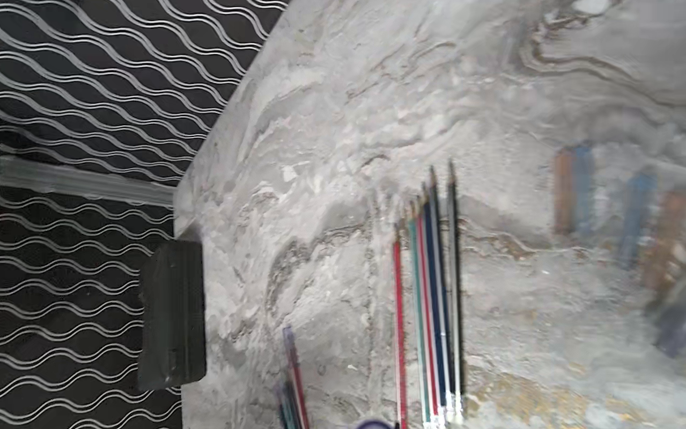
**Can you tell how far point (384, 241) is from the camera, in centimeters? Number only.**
33.3

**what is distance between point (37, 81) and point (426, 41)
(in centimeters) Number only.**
65.0

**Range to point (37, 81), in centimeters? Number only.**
65.6

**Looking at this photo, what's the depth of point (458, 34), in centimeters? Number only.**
29.8

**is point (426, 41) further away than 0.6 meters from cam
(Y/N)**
N.

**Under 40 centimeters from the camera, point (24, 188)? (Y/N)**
N.

